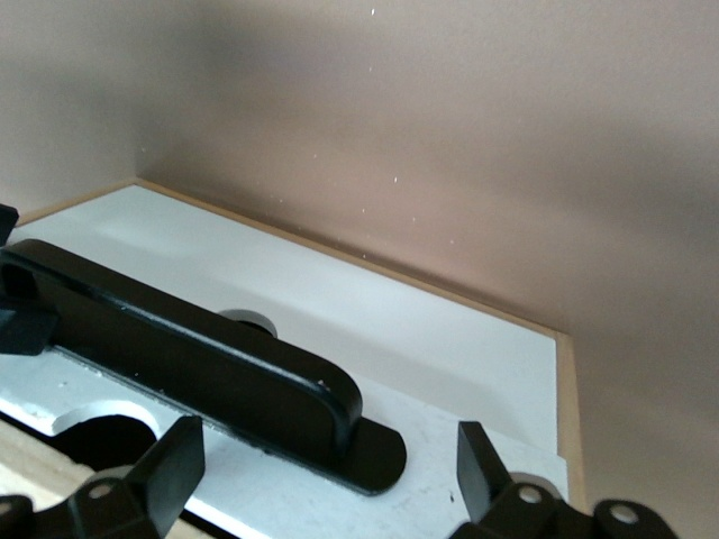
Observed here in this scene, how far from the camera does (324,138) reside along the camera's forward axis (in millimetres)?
271

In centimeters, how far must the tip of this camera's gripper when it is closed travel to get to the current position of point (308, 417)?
1.1

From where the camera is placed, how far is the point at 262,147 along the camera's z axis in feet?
0.949

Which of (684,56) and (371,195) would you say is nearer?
(684,56)

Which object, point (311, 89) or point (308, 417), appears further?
point (311, 89)

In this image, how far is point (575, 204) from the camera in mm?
238

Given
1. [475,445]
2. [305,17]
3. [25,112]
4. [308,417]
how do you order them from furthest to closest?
[25,112] → [305,17] → [308,417] → [475,445]

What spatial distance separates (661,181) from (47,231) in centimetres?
34.2

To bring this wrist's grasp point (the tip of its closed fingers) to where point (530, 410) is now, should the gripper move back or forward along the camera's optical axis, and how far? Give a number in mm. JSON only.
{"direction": "forward", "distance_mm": 48}

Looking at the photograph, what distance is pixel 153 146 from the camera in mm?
320

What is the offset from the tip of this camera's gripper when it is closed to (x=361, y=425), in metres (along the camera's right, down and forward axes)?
(0.010, 0.001, 0.008)

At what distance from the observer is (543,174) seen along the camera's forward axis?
0.777ft

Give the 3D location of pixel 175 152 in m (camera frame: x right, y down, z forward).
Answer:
(-0.136, -0.087, 0.316)

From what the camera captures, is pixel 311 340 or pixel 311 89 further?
pixel 311 89

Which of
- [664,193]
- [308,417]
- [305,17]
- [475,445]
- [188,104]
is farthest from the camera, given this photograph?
[188,104]

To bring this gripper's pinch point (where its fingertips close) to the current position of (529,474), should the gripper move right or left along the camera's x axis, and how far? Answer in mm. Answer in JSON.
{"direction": "right", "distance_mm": 79}

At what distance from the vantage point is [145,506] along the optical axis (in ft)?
0.364

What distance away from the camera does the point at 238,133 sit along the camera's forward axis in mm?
291

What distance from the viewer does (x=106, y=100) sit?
1.039 ft

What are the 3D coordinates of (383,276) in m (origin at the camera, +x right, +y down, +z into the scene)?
(0.014, 0.004, 0.282)

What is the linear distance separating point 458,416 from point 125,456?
14.4 cm

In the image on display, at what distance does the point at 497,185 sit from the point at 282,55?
148 millimetres

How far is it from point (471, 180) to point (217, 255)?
0.524 feet

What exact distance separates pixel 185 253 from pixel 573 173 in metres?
0.227

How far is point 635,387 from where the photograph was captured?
27.5 cm

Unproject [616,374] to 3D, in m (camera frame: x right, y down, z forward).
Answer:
(0.162, 0.066, 0.275)

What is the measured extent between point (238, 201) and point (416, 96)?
5.85 inches
